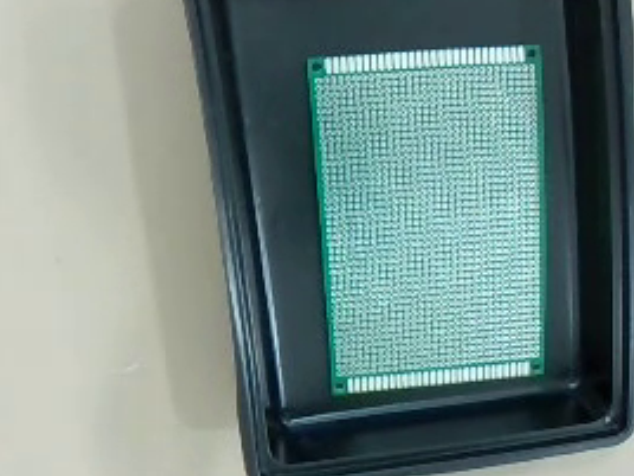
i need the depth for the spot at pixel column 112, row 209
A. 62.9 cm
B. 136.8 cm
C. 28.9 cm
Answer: C.
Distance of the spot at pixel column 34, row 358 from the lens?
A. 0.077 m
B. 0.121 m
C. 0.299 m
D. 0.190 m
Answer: C.
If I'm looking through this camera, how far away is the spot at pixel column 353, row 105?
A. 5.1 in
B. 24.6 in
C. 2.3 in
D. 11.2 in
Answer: D.
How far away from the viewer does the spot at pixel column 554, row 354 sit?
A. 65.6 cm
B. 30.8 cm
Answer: B.
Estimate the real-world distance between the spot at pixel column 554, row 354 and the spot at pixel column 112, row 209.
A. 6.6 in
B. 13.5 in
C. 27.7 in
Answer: A.
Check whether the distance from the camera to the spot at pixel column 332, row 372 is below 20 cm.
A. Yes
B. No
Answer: B.
